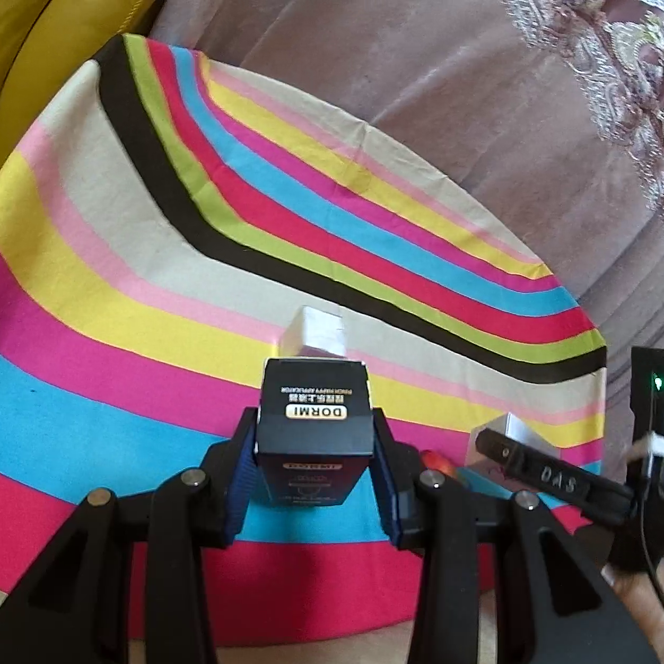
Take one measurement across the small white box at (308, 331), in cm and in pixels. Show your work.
True span ~ 4.2 cm
Endpoints: (285, 331), (344, 332)
Apparent span = sqrt((344 - 285)**2 + (332 - 331)**2) = 59 px
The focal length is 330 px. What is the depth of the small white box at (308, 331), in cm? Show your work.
Depth = focal length * true span / apparent span = 330 * 4.2 / 59 = 23.5 cm
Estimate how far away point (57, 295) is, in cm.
15.7
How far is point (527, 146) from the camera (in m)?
0.431
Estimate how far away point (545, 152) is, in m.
0.428
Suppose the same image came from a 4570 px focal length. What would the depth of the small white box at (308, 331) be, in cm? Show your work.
Depth = focal length * true span / apparent span = 4570 * 4.2 / 59 = 325.3 cm
